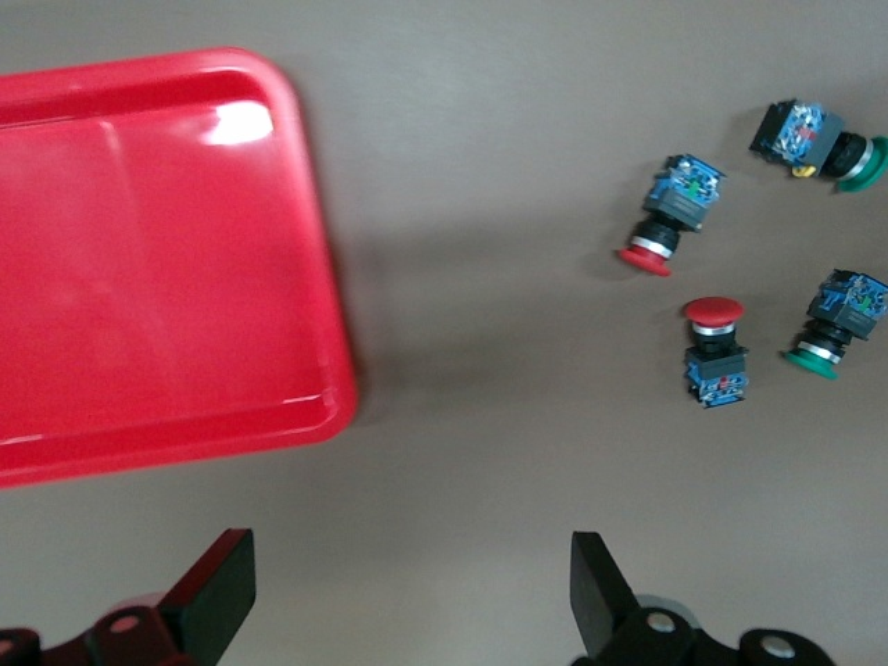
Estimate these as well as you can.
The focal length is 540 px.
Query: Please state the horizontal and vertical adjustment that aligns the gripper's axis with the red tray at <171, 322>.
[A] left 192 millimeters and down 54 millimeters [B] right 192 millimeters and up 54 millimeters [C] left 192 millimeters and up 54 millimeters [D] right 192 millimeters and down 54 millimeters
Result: C
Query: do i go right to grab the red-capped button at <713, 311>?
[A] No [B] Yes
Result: B
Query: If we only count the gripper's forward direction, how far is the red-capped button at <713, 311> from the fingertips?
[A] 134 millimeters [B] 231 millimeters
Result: B
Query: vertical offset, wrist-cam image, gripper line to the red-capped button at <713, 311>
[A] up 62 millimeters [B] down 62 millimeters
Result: A
